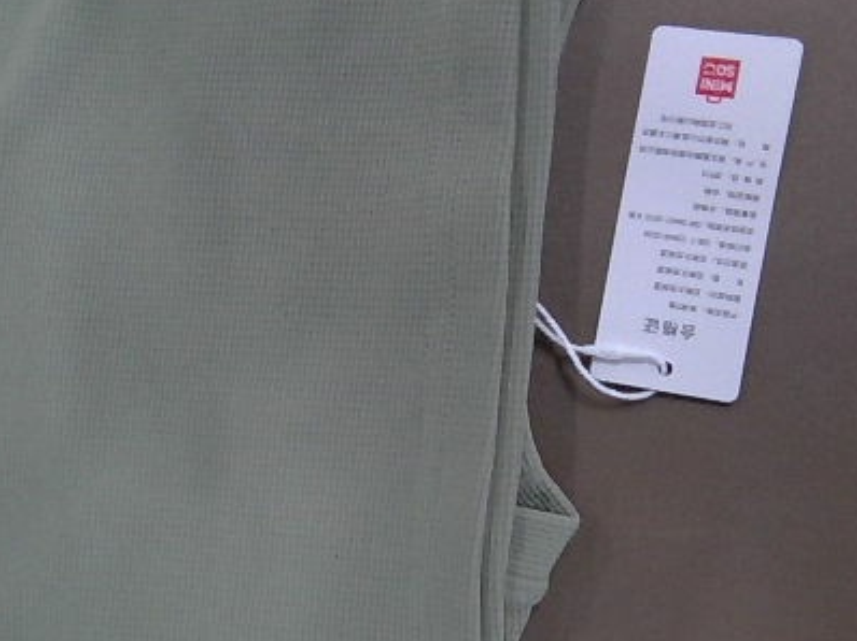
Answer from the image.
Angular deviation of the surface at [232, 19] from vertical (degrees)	89
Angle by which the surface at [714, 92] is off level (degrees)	1
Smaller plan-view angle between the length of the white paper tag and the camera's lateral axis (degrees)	80
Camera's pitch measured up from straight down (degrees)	9
